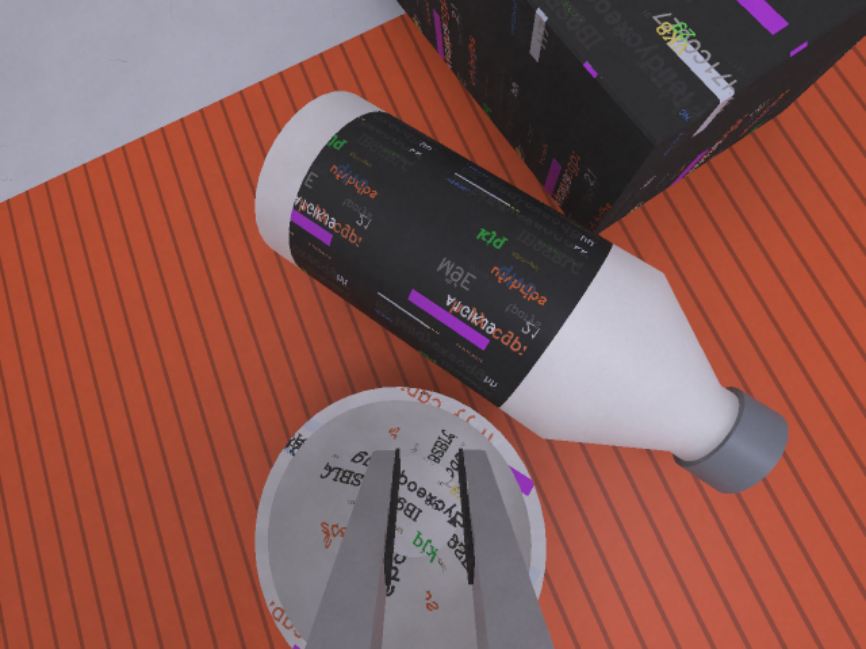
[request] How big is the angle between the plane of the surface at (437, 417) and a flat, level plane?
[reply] 63°.
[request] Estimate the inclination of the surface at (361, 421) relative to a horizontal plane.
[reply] 61°.
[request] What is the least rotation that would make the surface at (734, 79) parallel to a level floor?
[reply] 1°.
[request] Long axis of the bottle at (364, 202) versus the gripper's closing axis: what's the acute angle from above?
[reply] 35°.
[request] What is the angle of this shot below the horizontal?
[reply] 79°.
